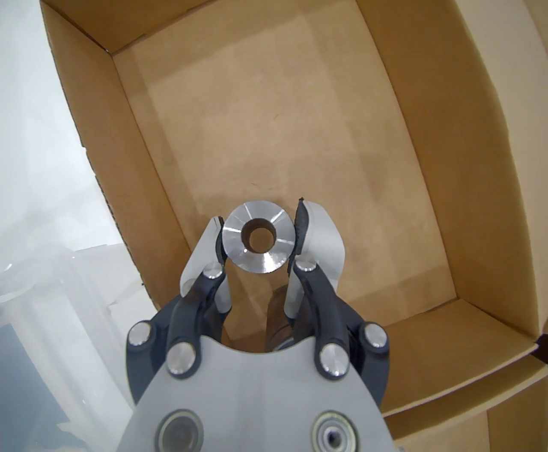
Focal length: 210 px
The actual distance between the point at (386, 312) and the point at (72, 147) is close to 31.4cm.
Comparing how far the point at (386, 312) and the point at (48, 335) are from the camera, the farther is the point at (48, 335).
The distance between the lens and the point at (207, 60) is 15.9cm.
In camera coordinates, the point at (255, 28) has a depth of 15.4cm.
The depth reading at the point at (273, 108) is 16.0cm.
